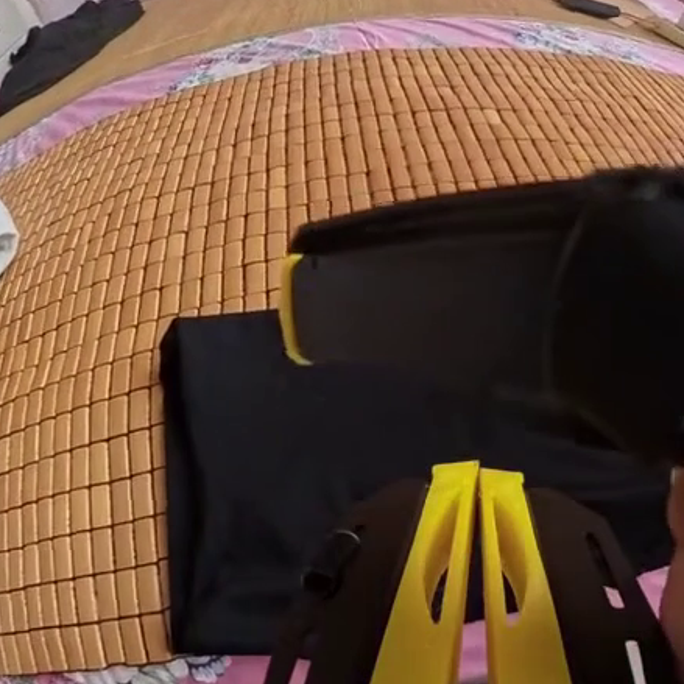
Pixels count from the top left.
Estimate the distance that separates point (x=385, y=120) and point (x=342, y=463). I need it in metres.
Answer: Around 0.472m.
Estimate the distance that separates point (x=184, y=276) and point (x=617, y=145). I need it in metres.
Answer: Around 0.589m.
Estimate the distance that separates point (x=405, y=390) and point (x=379, y=105). I need it in metres.
Answer: Around 0.456m.
When you look at this photo, can you tell me which of the two, point (x=179, y=273) or point (x=385, y=120), is positioned farther away from the camera that took it?
Answer: Point (x=385, y=120).
Please report the distance between the lens and point (x=379, y=105). I need it in metres.
Answer: Around 0.613m.
Tell me if point (x=342, y=463) is farther away than point (x=184, y=276). Yes or no?
Answer: No.
Point (x=405, y=390): less than 0.5m from camera? Yes or no?
Answer: Yes.
Camera distance of point (x=617, y=145) in metres?
Answer: Around 0.535m.
